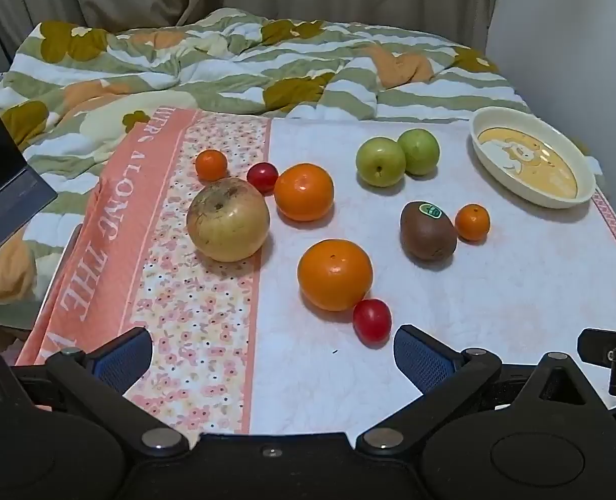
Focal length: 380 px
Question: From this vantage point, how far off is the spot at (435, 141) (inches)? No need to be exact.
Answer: 16in

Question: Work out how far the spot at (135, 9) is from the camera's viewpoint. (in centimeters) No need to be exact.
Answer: 113cm

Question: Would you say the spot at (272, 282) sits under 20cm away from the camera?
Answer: no

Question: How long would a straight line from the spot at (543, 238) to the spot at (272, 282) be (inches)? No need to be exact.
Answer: 12in

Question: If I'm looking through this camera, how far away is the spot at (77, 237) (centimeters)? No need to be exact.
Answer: 30cm

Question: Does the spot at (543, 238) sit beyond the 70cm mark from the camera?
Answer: no

